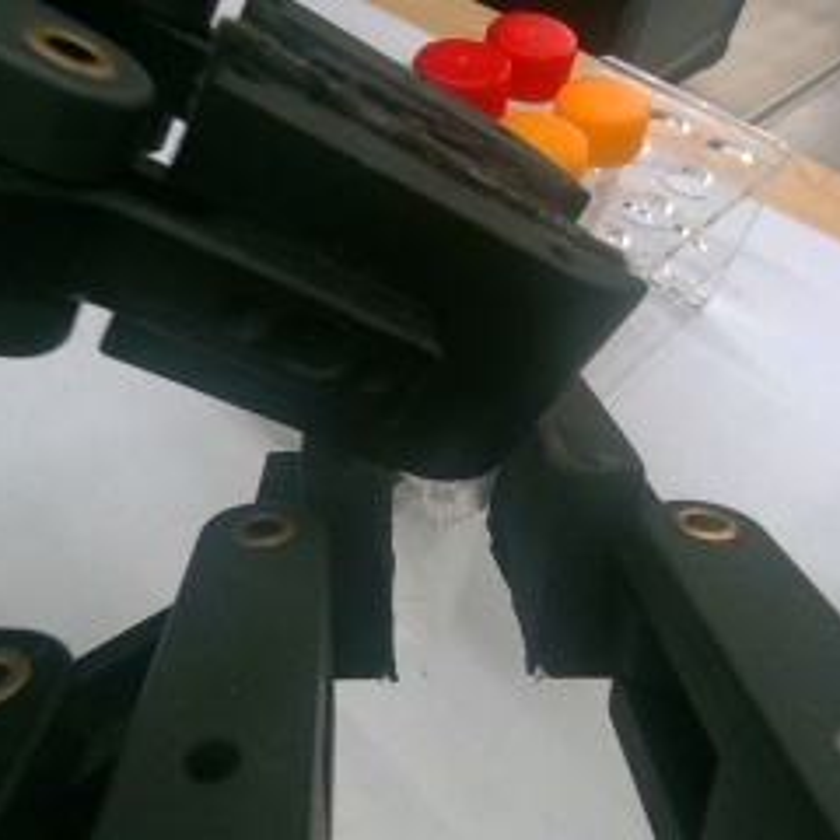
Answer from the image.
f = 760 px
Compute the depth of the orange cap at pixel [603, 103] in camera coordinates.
approx. 0.162 m

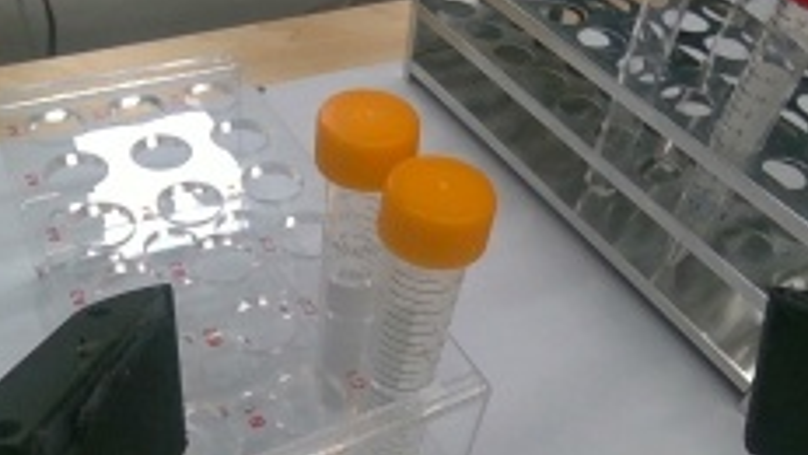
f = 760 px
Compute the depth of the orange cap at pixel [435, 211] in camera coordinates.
approx. 0.133 m

